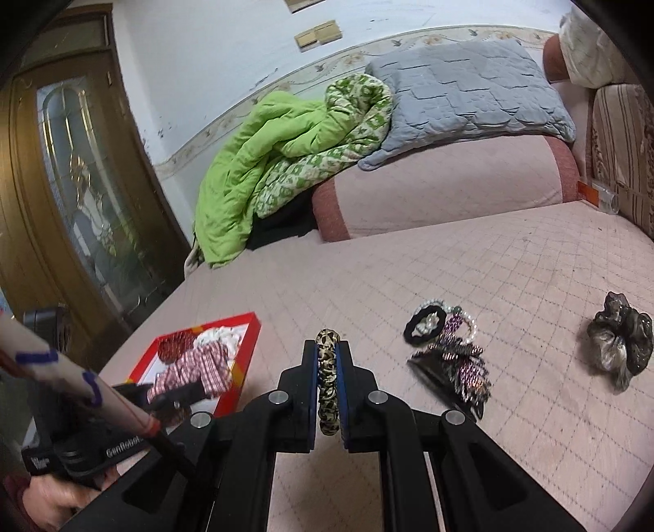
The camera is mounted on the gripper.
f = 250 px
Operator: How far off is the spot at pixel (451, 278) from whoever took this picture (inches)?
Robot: 13.8 inches
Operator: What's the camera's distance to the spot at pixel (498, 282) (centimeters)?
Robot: 29.8 centimeters
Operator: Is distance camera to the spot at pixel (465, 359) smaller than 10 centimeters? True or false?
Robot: False
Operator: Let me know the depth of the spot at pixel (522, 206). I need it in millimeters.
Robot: 454 millimeters
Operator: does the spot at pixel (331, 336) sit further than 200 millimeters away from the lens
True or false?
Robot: False
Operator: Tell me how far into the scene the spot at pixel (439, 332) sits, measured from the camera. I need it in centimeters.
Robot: 24.8 centimeters
